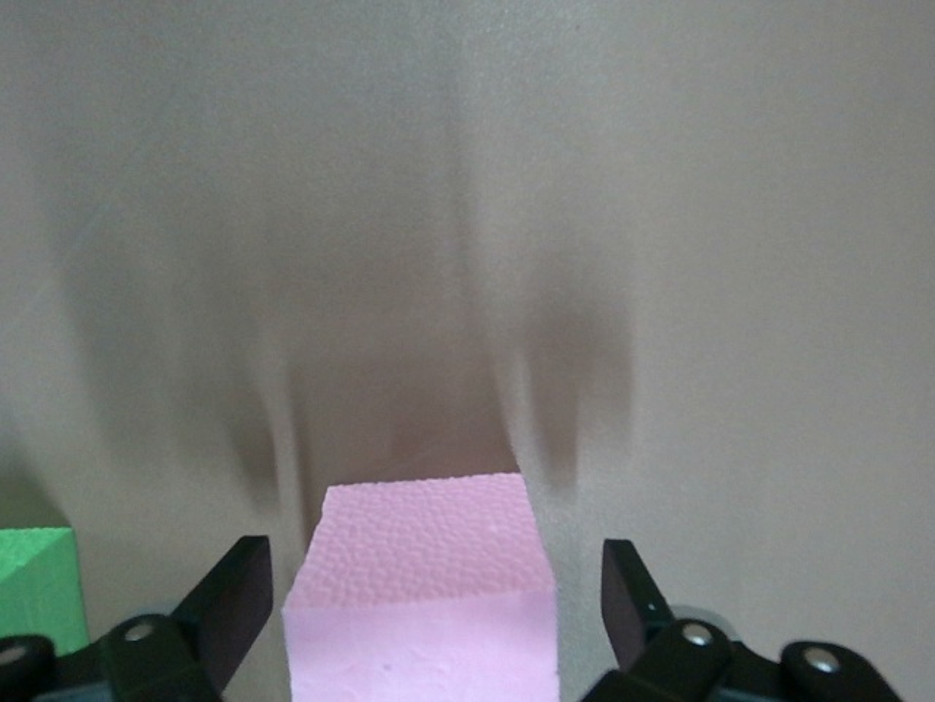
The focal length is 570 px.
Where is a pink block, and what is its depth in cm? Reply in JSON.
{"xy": [420, 600], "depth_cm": 11.4}
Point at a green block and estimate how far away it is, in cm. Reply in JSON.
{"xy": [40, 576], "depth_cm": 15.8}
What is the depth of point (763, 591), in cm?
18.7
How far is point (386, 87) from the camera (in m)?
0.15
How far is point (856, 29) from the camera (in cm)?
15.5
